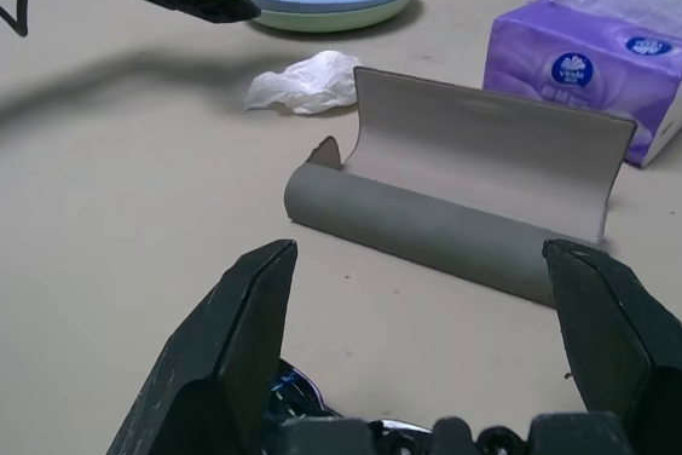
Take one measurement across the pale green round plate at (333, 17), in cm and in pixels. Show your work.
Actual span: about 13.5 cm
Edges: (264, 26), (404, 8)
Span in pixels = sqrt((404 - 264)^2 + (26 - 8)^2) = 141 px
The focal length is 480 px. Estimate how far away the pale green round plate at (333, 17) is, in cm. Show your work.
Depth = focal length * actual span / span in pixels = 480 * 13.5 / 141 = 46.0 cm
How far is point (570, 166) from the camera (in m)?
0.259
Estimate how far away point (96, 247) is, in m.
0.233
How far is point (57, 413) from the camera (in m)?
0.169
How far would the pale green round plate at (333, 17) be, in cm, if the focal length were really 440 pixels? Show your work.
Depth = focal length * actual span / span in pixels = 440 * 13.5 / 141 = 42.1 cm
